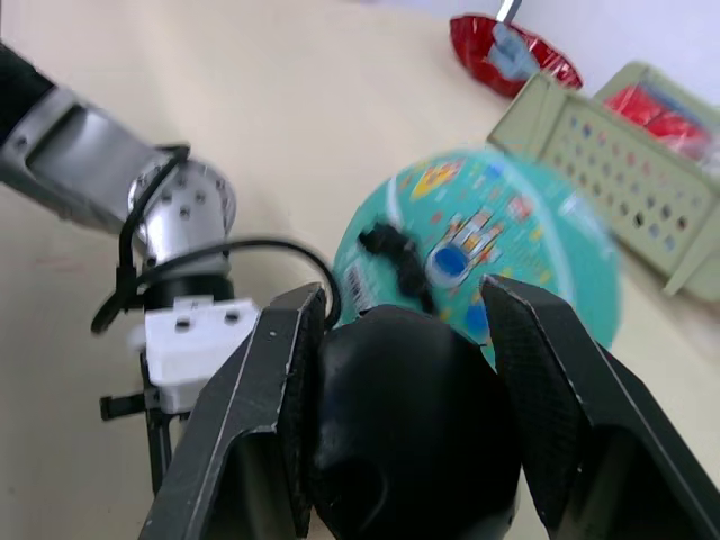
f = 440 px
camera range to the handle at [404, 428] - 2.7 inches.
the spot at [197, 231] z-depth - 9.5 inches.
which nearer the spot at [537, 347] or the spot at [62, 196] - The spot at [537, 347].
the spot at [525, 327] depth - 2.9 inches.
closer one (the spot at [557, 206], the spot at [504, 350]) - The spot at [504, 350].
